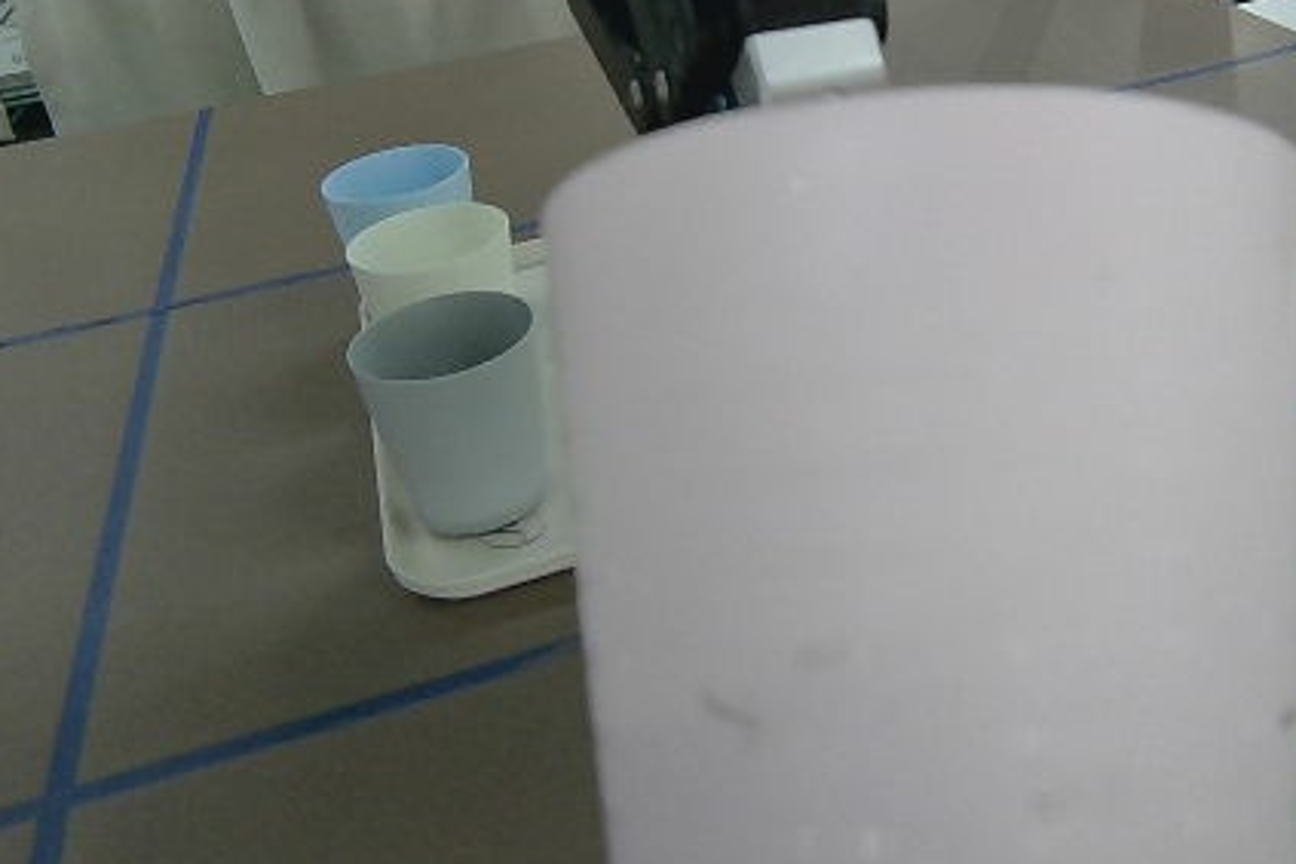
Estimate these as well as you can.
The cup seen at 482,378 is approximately 66 mm in width.
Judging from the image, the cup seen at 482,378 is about 100 mm long.
